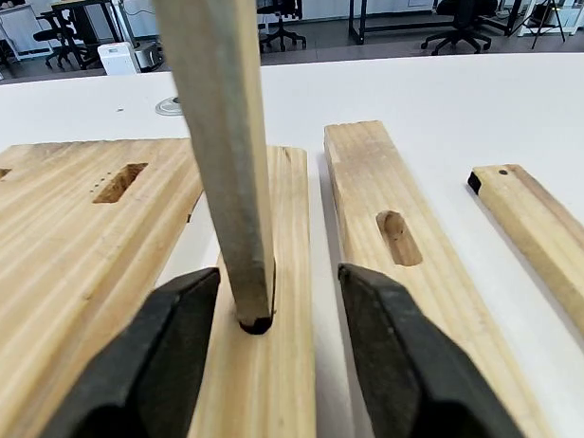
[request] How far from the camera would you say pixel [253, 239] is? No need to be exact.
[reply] ~3 inches.
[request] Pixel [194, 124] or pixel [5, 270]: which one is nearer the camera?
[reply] Pixel [194, 124].
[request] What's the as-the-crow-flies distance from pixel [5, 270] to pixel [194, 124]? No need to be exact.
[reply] ~5 inches.
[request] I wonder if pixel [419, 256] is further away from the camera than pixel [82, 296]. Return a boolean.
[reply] True
